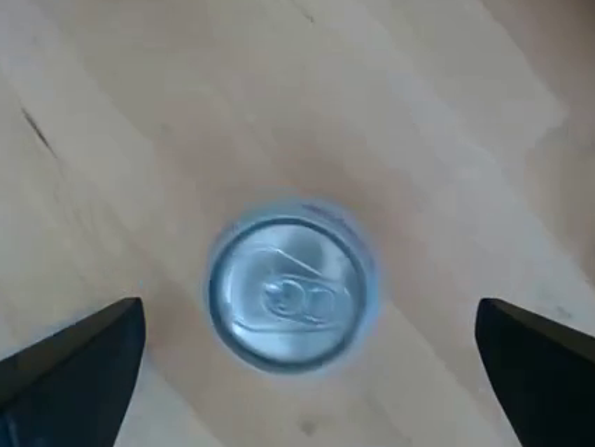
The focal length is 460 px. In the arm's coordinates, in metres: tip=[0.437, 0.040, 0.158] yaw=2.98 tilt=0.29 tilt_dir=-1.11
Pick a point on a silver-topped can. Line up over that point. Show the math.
Silver-topped can: at (287, 303)
Where the gripper would land: (343, 242)
Gap right in the image ≈ -0.032 m
Gap up in the image ≈ -0.037 m
Image right, in the arm's axes = (cos(yaw), sin(yaw)) = (cos(2.98), sin(2.98)) = (-0.987, 0.161)
Image up, in the arm's axes = (-sin(yaw), cos(yaw)) = (-0.161, -0.987)
Move = gap right × image right + gap up × image up = -0.032 × (-0.987, 0.161) + (-0.037) × (-0.161, -0.987) = (0.038, 0.031) m
New position = tip + move = (0.437, 0.040) + (0.038, 0.031) = (0.475, 0.071) m
Distance to move = √(0.038² + 0.031²) = 0.049 m
Lined up before the move (within 0.02 m)? 0.049 ≥ 0.02, so no
